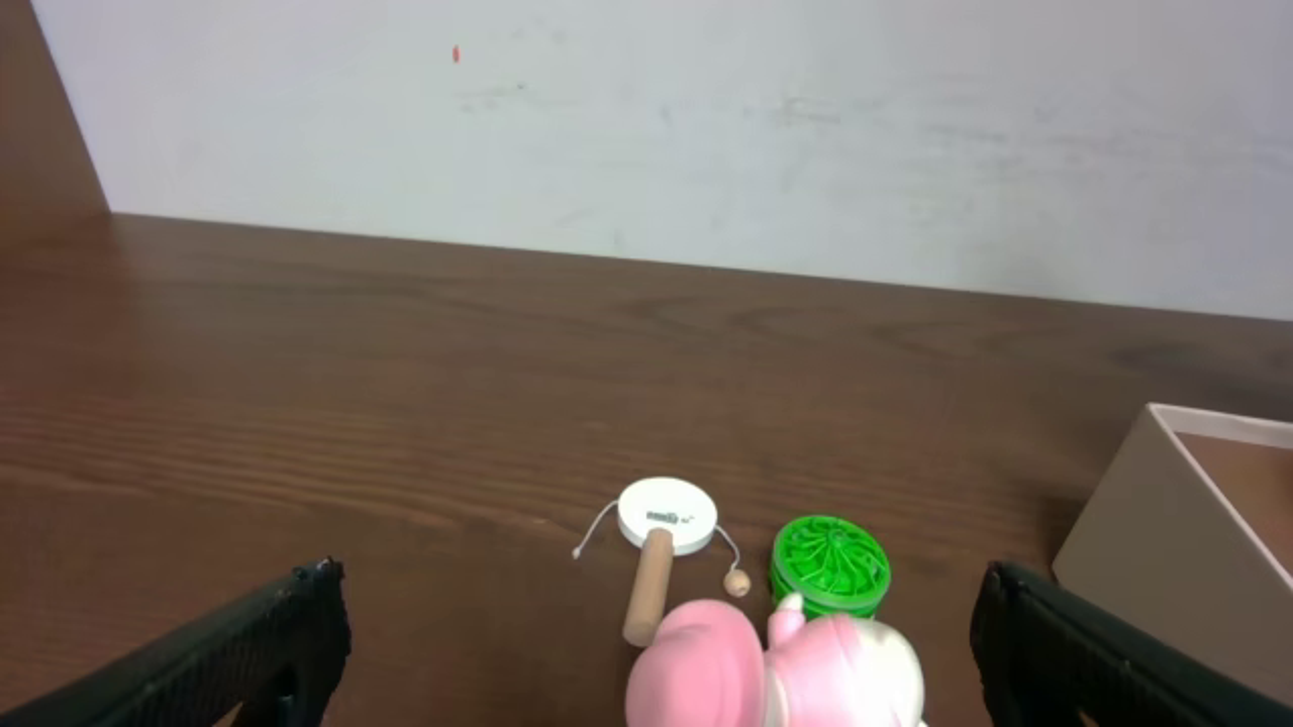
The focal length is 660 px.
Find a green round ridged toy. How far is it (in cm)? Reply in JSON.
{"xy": [827, 562], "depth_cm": 29.0}
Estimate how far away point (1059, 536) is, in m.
0.346
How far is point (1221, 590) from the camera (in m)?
0.204
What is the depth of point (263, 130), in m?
0.580
